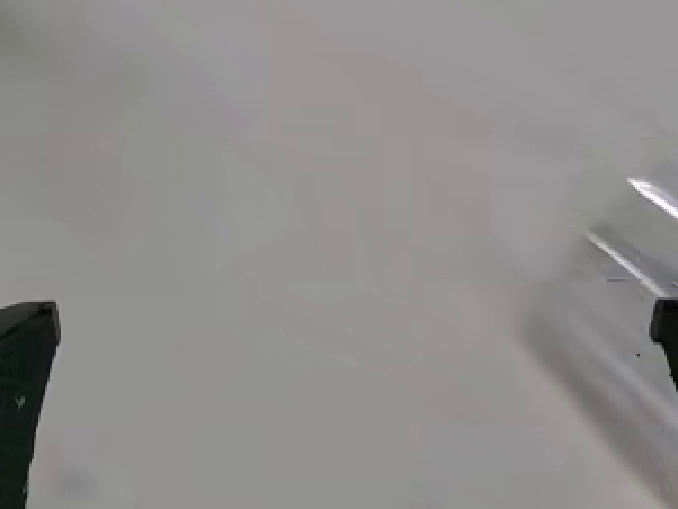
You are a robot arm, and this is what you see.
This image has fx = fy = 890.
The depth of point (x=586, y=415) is 24 centimeters.
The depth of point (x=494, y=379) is 24 centimeters.
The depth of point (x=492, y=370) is 24 centimeters.
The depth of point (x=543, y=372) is 25 centimeters.
